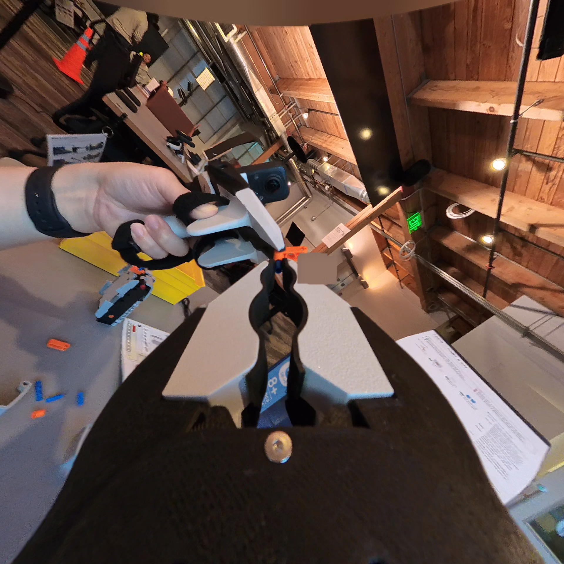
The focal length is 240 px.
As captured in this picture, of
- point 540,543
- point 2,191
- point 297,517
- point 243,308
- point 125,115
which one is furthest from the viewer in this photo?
point 540,543

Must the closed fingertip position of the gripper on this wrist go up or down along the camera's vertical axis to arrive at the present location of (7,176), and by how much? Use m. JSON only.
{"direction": "up", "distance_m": 0.074}

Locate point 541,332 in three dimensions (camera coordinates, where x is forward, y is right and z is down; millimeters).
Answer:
(3480, 3813, 745)

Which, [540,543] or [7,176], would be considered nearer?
[7,176]

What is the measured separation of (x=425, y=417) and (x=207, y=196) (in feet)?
0.64

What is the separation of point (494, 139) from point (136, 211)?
12.161ft

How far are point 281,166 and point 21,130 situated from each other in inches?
106.09

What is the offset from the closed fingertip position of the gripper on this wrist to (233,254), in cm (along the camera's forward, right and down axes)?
(4.2, -3.8, -0.9)

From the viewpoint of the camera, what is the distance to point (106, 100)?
3.987 feet

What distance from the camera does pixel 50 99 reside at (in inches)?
99.79

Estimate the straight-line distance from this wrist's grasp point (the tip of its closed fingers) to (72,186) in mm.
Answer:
189

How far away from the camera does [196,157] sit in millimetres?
2296

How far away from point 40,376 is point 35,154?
2.23 metres

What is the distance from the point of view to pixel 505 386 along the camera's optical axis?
3392 mm

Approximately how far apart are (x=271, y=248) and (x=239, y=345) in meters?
0.11

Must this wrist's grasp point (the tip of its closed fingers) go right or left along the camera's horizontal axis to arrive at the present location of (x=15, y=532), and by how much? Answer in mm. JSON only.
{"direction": "left", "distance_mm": 234}

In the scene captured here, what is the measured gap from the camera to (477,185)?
10.156ft

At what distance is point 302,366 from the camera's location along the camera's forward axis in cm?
7.2

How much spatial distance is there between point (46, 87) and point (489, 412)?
446.4 centimetres

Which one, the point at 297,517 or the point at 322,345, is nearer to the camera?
the point at 297,517

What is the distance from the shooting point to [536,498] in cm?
276.9

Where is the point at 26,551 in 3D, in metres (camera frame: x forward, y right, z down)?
(0.041, -0.044, 0.047)

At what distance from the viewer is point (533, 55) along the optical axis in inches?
74.48

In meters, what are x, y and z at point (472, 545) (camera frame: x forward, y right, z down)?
(0.038, 0.031, 0.043)

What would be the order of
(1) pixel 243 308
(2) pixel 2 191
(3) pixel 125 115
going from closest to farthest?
(1) pixel 243 308
(2) pixel 2 191
(3) pixel 125 115

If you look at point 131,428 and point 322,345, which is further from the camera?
point 322,345

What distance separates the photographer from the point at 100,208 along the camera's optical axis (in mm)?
200
